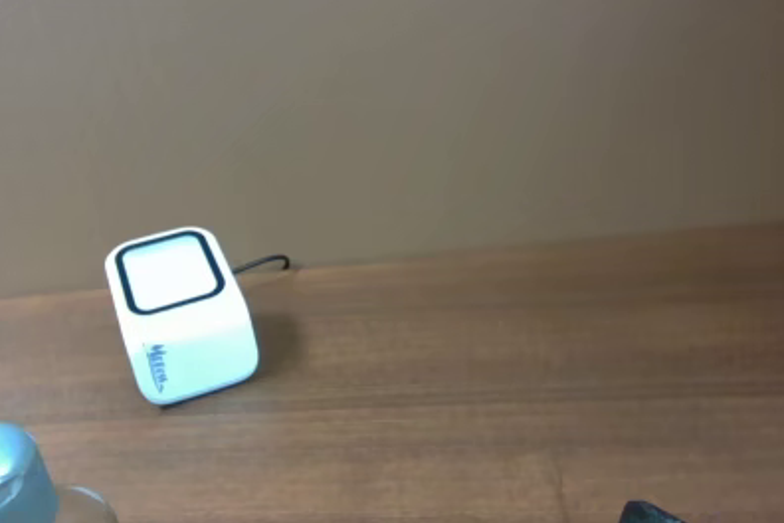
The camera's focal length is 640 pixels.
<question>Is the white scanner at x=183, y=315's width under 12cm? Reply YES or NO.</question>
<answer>YES</answer>
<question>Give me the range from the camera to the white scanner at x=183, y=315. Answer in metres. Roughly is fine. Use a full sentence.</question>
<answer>The white scanner at x=183, y=315 has a depth from the camera of 0.45m.</answer>
